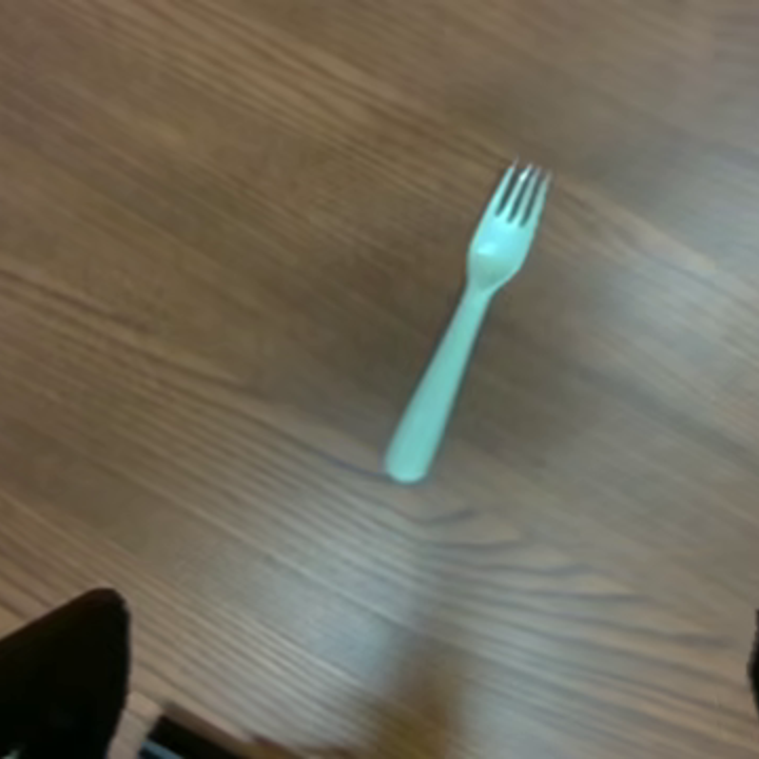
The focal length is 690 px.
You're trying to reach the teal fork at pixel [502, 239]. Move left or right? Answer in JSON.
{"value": "right"}
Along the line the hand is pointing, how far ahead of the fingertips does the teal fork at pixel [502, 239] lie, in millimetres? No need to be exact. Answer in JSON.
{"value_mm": 237}
